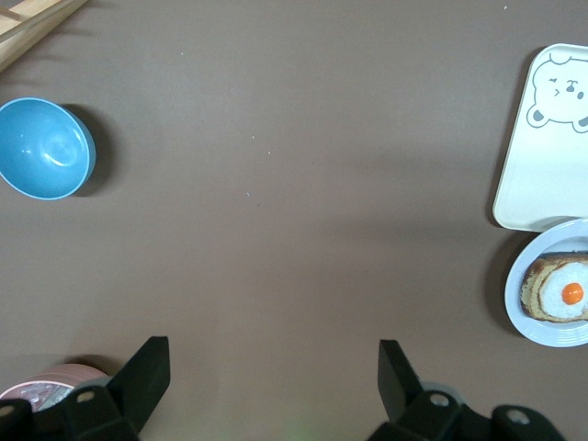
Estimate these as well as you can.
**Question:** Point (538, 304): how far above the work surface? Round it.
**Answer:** 0.05 m

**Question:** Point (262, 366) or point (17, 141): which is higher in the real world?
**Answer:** point (17, 141)

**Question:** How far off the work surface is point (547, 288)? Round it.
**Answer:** 0.05 m

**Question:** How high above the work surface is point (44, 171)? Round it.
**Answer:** 0.02 m

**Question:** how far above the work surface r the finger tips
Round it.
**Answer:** 0.40 m

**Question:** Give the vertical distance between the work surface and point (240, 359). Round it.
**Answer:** 0.00 m

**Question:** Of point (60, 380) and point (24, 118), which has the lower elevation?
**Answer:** point (24, 118)

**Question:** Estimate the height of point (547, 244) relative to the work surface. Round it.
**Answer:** 0.03 m

